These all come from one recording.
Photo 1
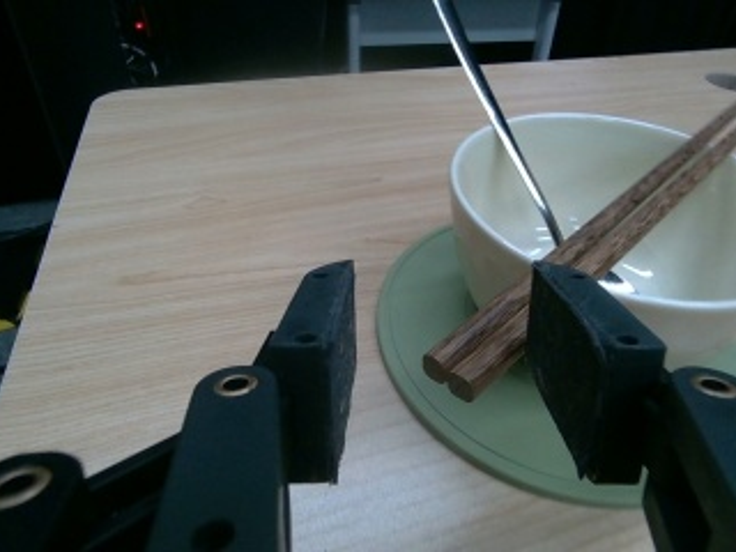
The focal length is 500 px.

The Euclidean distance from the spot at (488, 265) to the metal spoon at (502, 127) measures 0.074 m.
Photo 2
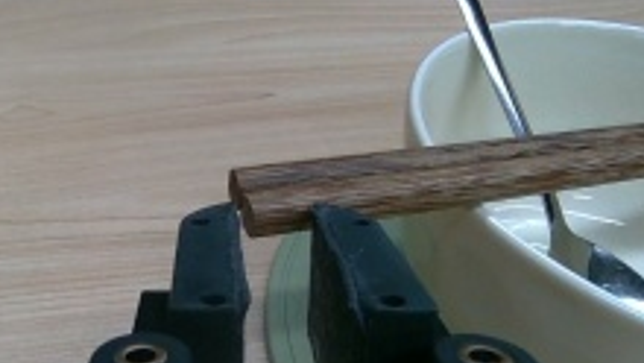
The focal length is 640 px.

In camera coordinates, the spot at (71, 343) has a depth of 0.162 m.
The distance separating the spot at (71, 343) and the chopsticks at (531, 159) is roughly 0.122 m.
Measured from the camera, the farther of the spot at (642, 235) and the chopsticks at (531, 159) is the spot at (642, 235).
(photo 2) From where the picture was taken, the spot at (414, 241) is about 0.146 m away.
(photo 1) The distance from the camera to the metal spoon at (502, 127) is 0.200 m.
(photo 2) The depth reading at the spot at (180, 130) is 0.244 m.
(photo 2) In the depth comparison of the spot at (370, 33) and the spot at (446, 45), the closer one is the spot at (446, 45).
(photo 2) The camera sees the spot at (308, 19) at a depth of 0.337 m.
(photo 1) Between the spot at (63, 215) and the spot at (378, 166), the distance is 0.177 m.
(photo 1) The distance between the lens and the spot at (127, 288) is 0.230 m.
